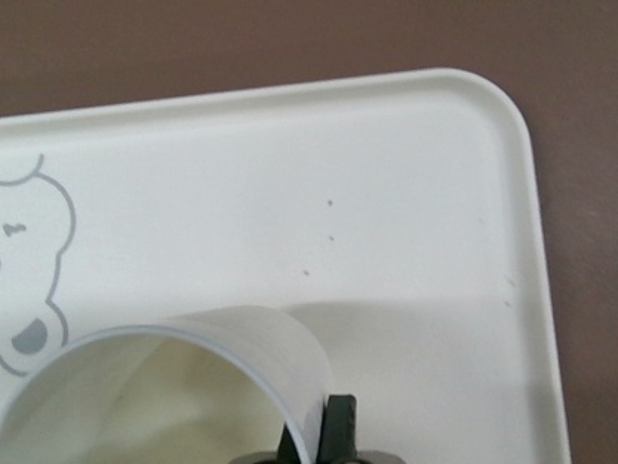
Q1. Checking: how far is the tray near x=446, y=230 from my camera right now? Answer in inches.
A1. 9 inches

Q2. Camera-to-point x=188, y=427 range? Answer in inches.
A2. 8 inches

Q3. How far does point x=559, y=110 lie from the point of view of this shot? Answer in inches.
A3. 9 inches

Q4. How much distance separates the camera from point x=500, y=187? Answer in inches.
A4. 9 inches

